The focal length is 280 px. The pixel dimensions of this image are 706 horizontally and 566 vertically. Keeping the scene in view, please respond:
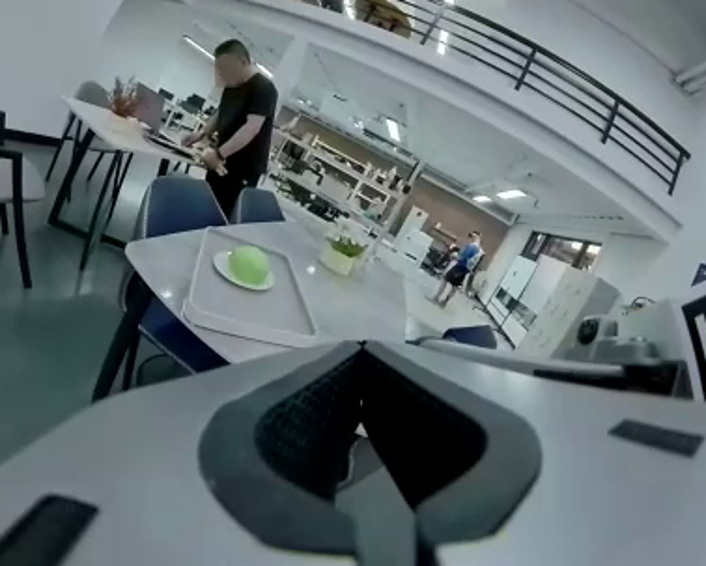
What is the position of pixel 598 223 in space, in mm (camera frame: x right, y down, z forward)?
(4234, -792, 3882)

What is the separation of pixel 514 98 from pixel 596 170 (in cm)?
127.2

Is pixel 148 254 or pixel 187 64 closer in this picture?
pixel 148 254

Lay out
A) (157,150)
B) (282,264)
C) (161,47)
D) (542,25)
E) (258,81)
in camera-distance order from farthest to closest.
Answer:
1. (161,47)
2. (542,25)
3. (258,81)
4. (157,150)
5. (282,264)

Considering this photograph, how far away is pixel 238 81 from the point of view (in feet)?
4.416

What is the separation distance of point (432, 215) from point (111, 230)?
578.5 cm

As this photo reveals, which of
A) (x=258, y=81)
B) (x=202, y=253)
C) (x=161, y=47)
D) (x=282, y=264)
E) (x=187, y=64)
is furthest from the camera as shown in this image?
(x=187, y=64)

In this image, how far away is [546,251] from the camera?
17.944 ft

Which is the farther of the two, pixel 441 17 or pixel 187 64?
pixel 187 64

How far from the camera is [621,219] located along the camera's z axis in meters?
3.288

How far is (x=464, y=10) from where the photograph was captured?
7.351 ft

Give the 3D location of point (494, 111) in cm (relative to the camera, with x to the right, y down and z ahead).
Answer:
(153.2, -176.2, 242.8)

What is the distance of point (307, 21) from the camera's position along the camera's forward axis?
99.15 inches

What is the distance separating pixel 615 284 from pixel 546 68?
10.149ft

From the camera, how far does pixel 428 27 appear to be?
8.118 feet

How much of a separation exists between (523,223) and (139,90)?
22.452 feet

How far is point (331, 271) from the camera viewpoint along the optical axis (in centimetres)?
104.8

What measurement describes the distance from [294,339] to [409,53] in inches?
126.04

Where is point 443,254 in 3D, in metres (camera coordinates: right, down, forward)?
(2.032, -0.581, 6.179)

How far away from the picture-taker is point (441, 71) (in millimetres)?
2377

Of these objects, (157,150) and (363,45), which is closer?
(157,150)

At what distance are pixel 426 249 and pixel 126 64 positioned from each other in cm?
723.1

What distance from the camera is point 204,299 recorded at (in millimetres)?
515
